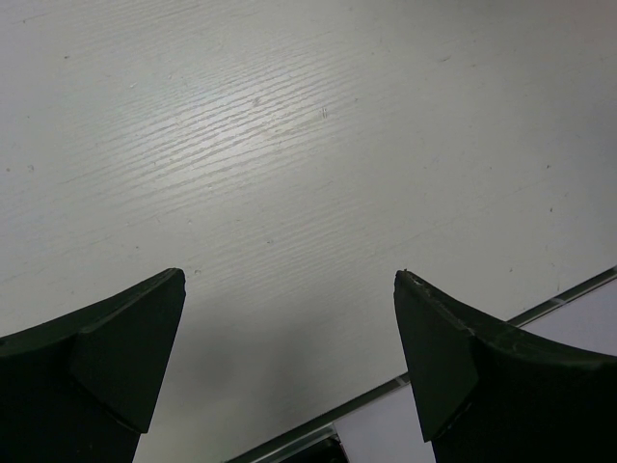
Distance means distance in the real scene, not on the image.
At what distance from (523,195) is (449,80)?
108 millimetres

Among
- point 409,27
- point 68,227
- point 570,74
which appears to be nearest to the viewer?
point 68,227

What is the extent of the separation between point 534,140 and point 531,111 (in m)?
0.023

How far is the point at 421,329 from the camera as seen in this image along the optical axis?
0.114 meters

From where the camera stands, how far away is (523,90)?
11.66 inches

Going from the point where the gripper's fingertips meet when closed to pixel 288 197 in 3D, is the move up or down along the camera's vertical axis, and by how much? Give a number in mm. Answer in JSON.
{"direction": "up", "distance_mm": 44}

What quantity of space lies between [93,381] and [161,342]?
1.58 inches

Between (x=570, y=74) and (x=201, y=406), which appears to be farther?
(x=570, y=74)

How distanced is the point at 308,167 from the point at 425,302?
176 mm

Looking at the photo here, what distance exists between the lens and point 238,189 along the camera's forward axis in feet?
0.861

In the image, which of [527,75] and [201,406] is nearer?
[201,406]

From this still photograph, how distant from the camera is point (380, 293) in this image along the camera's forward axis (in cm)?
28.3

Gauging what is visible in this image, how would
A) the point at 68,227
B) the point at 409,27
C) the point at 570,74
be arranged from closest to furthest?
the point at 68,227 < the point at 409,27 < the point at 570,74

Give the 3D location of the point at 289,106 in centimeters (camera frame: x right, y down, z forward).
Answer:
(-0.8, -9.0, 26.6)

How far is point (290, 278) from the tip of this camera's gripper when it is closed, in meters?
0.122

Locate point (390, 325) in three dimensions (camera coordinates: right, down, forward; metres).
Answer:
(0.068, 0.068, 0.285)

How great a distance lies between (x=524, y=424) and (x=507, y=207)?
0.271 metres

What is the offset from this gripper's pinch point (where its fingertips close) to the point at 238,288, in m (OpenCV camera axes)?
(-0.038, 0.021, 0.116)

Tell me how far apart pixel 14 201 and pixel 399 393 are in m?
0.298

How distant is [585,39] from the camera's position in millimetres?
304

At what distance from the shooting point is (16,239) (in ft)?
0.790

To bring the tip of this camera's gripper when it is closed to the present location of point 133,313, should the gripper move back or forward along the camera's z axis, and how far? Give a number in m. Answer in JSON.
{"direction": "back", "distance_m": 0.043}

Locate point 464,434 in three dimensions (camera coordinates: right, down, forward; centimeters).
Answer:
(3.7, 4.5, 8.4)

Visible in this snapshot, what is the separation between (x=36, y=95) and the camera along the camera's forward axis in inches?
9.42

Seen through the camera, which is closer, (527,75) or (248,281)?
(248,281)

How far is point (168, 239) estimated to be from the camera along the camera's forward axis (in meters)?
0.256

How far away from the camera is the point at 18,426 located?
0.217ft
